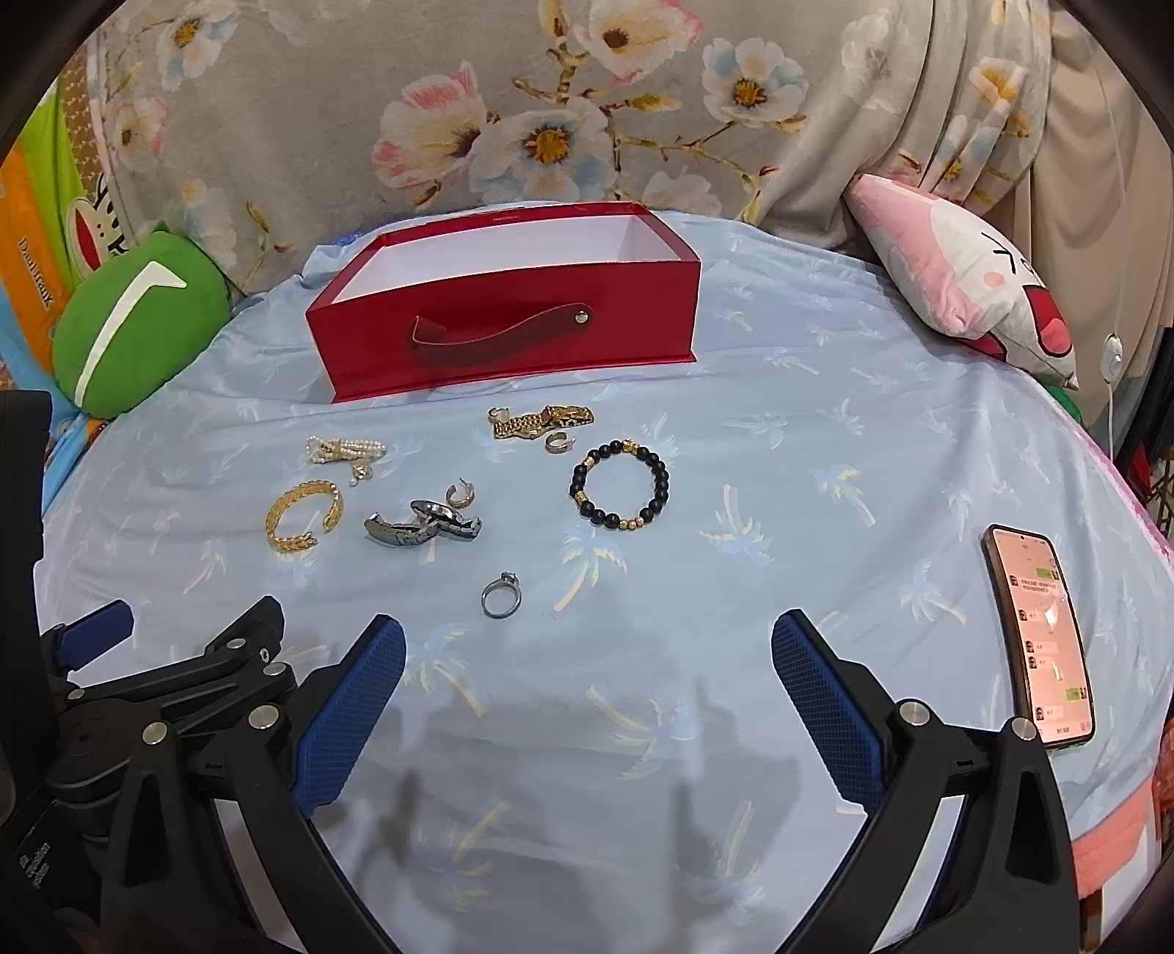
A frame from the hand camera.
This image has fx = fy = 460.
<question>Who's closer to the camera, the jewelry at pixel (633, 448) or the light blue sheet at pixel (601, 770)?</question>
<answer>The light blue sheet.</answer>
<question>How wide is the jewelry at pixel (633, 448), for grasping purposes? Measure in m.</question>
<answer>Something like 0.058 m.</answer>
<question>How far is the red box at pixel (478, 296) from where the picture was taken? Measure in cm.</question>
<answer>31.6 cm, roughly.</answer>
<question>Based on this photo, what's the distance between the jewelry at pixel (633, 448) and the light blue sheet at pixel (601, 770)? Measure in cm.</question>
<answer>Close to 19.5 cm.</answer>
